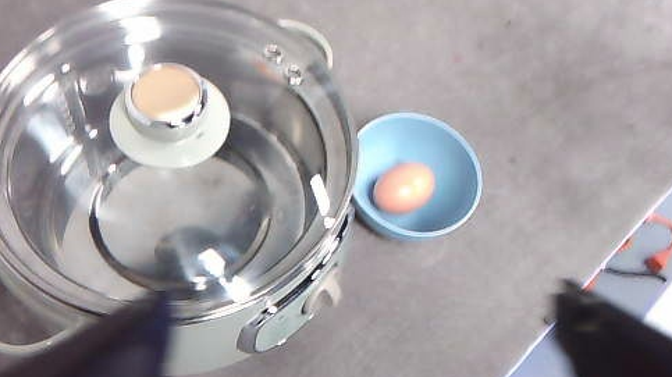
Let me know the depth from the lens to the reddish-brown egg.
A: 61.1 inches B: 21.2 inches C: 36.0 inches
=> B
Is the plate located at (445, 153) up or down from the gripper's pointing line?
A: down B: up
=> A
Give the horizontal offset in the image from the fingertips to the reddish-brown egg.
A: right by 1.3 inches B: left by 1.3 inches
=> A
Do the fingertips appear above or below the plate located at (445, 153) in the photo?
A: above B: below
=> B
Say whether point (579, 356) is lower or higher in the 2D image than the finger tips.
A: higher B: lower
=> B
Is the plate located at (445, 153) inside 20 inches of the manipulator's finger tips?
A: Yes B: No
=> A
